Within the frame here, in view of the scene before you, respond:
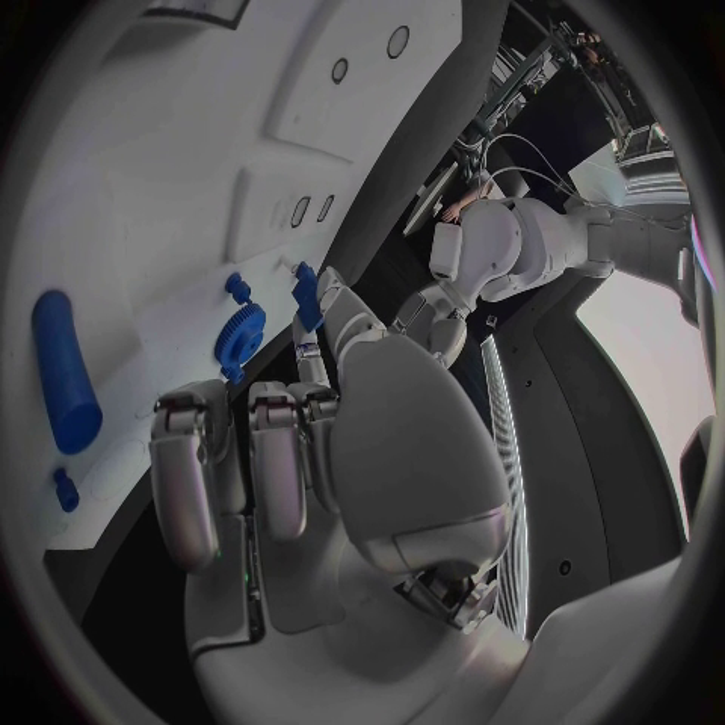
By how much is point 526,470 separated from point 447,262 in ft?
6.268

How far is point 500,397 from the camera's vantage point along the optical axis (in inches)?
78.97

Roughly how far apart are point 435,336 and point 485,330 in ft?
10.692

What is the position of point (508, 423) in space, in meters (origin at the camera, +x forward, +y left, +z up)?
(1.705, -1.555, -0.503)

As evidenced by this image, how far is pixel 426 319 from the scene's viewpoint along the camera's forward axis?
263 millimetres

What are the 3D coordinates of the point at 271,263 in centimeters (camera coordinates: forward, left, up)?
(16.5, 7.7, 7.2)

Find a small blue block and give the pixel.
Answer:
(307, 295)

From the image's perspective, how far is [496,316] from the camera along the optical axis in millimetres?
2651

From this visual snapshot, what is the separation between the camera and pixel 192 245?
7.7 centimetres

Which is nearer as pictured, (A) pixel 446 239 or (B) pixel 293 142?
(B) pixel 293 142

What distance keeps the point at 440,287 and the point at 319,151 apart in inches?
8.01

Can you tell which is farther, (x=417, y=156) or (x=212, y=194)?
(x=417, y=156)

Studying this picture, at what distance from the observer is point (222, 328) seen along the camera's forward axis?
0.509 feet

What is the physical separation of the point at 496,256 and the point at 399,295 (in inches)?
57.92

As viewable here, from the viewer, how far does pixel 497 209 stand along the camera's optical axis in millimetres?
177

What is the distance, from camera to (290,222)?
13.6cm

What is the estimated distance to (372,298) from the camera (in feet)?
4.185

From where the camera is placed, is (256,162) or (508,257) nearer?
(256,162)
